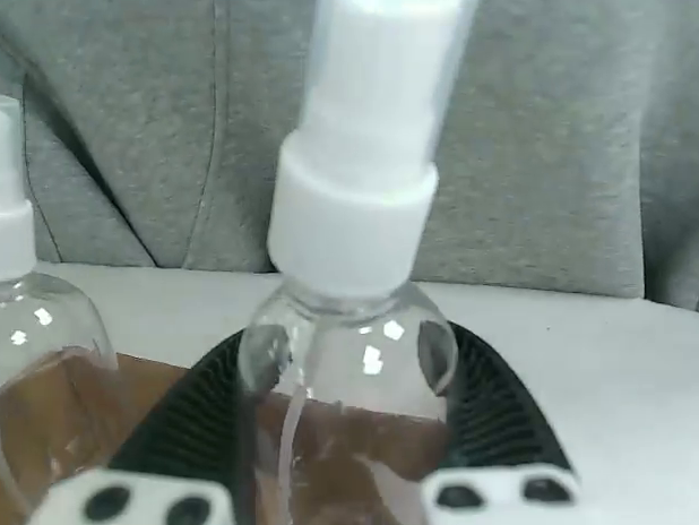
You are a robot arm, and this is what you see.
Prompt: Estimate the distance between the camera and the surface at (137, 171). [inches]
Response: Around 11.7 inches.

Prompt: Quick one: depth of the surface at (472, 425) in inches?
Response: Around 3.6 inches.

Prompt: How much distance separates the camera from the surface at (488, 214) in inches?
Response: 11.0 inches.

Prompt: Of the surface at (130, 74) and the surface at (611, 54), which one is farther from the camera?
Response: The surface at (130, 74) is further away.

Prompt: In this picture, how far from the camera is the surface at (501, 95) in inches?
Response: Its depth is about 9.3 inches.

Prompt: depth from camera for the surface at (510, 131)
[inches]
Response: 9.7 inches or so.

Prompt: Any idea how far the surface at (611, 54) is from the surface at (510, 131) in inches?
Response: It's about 2.0 inches.

